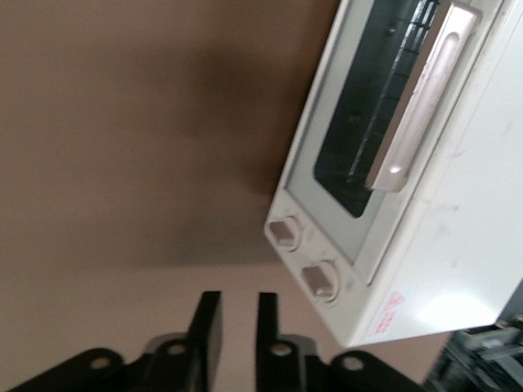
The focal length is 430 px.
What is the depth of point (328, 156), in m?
0.430
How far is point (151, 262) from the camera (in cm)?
48.1
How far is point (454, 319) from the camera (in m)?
0.407
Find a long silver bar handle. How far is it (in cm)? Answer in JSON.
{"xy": [456, 20], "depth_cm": 26.5}
